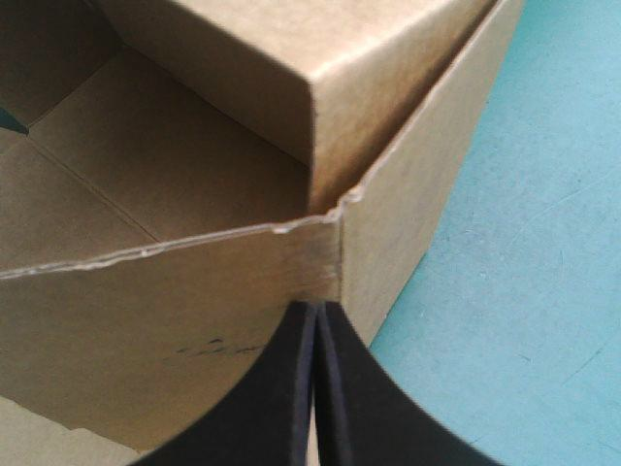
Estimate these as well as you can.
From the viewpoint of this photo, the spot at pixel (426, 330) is 0.266 m away.
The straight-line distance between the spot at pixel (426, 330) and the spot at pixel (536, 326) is 0.059 m.
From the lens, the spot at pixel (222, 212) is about 0.310 m away.
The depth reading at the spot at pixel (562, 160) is 0.313 m.
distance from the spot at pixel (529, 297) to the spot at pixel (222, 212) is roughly 0.190 m
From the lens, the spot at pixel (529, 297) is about 0.272 m away.
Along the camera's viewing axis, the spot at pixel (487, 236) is 0.291 m out.
